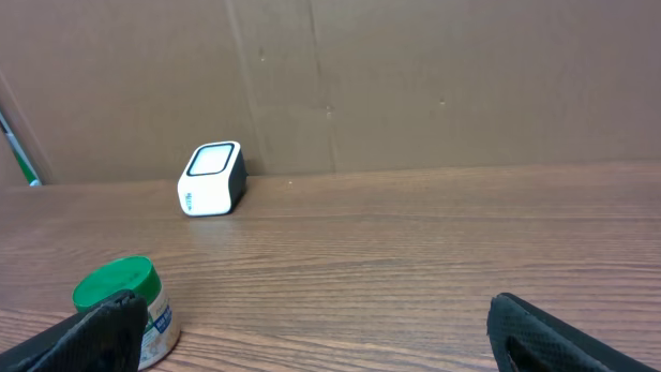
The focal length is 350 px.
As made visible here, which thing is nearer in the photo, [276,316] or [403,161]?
[276,316]

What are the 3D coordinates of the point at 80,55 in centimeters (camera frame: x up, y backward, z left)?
(27.5, -71.0, 52.5)

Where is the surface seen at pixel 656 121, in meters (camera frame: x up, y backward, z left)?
(0.094, -0.514, -0.478)

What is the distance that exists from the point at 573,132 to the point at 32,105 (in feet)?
3.757

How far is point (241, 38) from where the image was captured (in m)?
0.597

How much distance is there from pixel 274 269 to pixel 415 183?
280 mm

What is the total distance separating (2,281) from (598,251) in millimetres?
764

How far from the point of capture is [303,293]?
0.379 m

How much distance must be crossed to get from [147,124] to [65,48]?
0.744 feet

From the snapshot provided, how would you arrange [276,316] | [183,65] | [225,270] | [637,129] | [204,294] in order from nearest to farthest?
1. [276,316]
2. [204,294]
3. [225,270]
4. [637,129]
5. [183,65]

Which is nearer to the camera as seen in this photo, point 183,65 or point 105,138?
point 183,65

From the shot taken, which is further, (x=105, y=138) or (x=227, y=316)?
(x=105, y=138)

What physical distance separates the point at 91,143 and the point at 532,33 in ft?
3.063

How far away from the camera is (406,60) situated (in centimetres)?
55.3

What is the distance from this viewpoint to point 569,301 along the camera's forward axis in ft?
1.050

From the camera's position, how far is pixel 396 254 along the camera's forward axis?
417 millimetres

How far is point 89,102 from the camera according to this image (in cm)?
76.3

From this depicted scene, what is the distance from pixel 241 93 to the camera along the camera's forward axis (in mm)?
648

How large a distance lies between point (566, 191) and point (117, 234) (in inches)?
27.23

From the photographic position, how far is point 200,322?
1.180 feet

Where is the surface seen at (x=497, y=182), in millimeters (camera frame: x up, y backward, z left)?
(5, -542, -259)

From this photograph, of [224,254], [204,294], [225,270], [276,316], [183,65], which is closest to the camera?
[276,316]

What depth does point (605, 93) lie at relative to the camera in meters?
0.512
